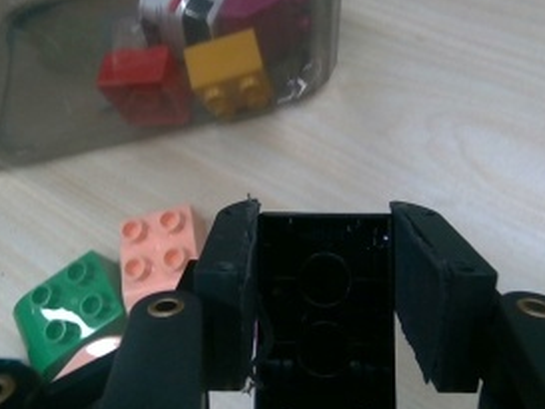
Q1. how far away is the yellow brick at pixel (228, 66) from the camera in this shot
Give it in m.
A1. 0.184 m

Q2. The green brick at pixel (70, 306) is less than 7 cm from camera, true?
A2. no

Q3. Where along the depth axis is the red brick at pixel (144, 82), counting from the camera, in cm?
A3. 18.9 cm

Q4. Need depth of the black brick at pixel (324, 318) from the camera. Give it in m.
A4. 0.097 m

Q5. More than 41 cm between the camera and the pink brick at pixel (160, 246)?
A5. no

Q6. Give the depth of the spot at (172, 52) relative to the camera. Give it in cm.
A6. 19.8 cm

